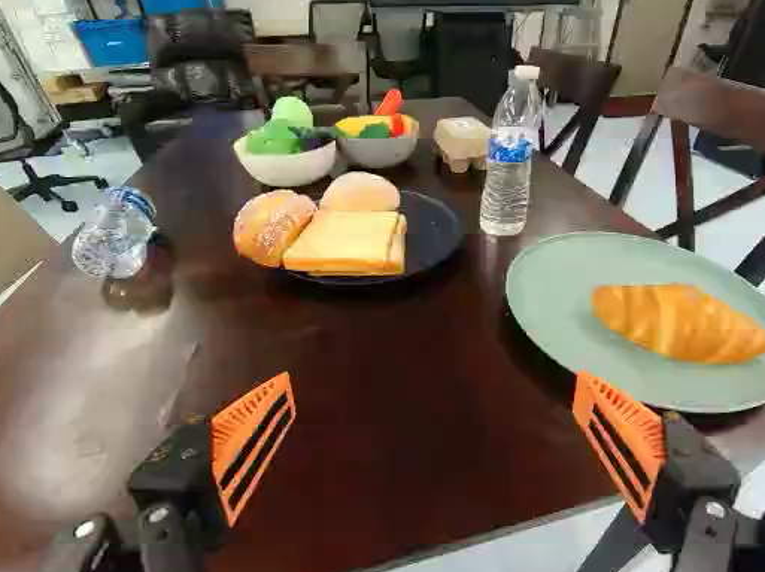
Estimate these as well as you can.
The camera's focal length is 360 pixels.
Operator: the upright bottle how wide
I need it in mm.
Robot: 52
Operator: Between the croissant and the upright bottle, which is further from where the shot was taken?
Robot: upright bottle
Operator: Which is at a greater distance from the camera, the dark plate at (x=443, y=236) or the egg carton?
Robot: egg carton
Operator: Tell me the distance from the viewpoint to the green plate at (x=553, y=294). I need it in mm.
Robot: 370
